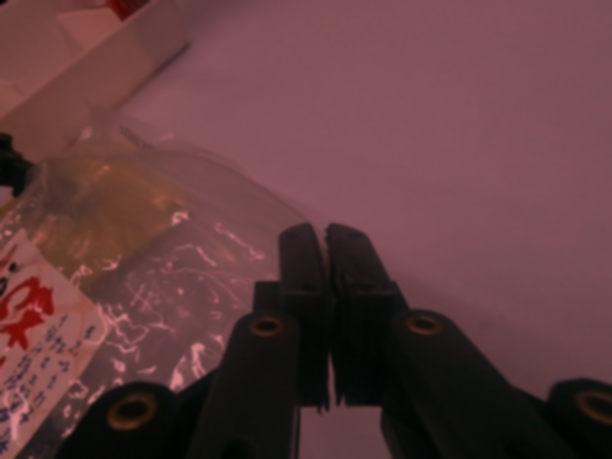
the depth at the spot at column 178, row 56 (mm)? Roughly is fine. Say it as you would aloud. Three hundred eighty millimetres.
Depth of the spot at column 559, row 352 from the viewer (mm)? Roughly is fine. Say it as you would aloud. One hundred twenty-three millimetres.
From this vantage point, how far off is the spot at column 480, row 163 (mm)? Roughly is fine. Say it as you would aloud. One hundred seventy-eight millimetres.
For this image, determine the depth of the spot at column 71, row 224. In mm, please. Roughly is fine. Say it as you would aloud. Two hundred seventeen millimetres.
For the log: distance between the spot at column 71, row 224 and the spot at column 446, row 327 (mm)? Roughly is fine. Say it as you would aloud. Two hundred ten millimetres.
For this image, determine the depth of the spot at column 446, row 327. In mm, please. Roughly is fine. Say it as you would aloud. Seventy-two millimetres.
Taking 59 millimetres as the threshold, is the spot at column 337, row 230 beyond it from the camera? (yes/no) Yes.
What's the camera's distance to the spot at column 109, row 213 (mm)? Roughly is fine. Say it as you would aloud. Two hundred nineteen millimetres.
